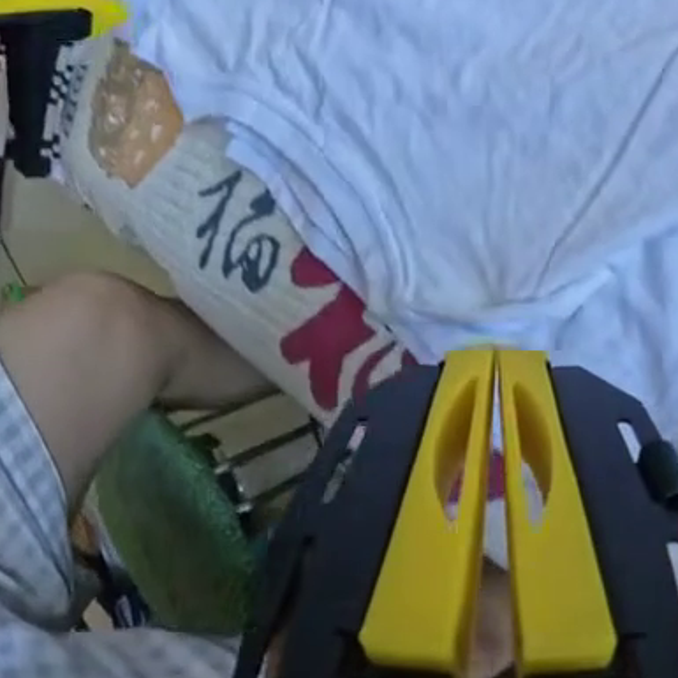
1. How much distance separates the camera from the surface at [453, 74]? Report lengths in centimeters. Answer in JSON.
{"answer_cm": 24.4}
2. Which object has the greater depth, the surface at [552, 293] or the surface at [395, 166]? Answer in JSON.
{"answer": "surface at [395, 166]"}
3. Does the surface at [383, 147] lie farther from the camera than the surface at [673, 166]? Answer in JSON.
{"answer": true}
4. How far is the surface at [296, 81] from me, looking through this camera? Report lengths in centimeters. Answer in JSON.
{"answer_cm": 31.9}
